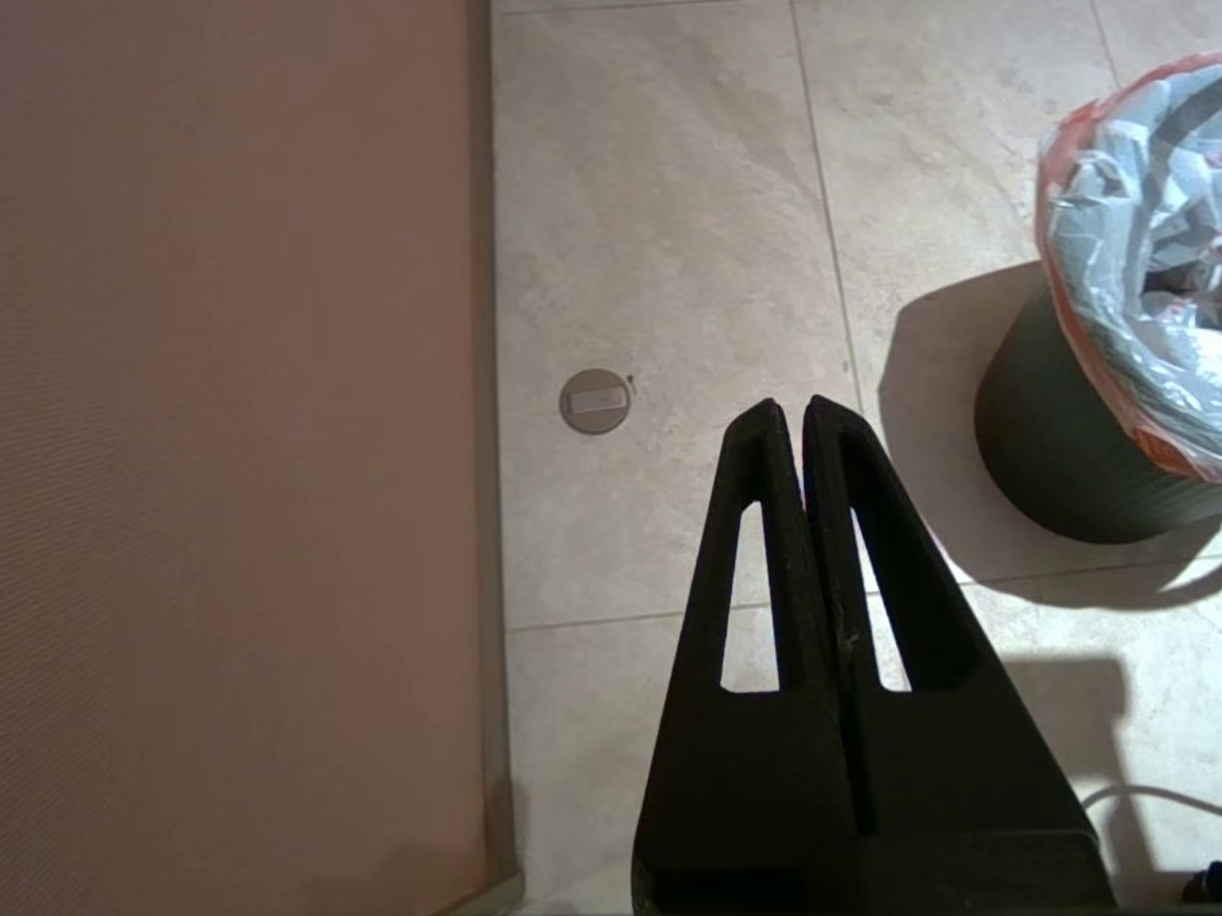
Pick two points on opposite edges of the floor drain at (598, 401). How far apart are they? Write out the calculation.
True span ≈ 5.7 cm
Endpoints: (561, 401), (629, 401)
Apparent span = 629 − 561 = 68 px
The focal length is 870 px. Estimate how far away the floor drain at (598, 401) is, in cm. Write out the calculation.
Distance from the camera = focal length × true span / apparent span = 870 × 5.7 / 68 = 72.9 cm
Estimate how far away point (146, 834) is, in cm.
26.2
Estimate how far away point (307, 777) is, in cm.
35.2
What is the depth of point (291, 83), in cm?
42.5
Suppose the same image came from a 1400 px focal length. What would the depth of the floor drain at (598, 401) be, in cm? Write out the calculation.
Distance from the camera = focal length × true span / apparent span = 1400 × 5.7 / 68 = 117.4 cm
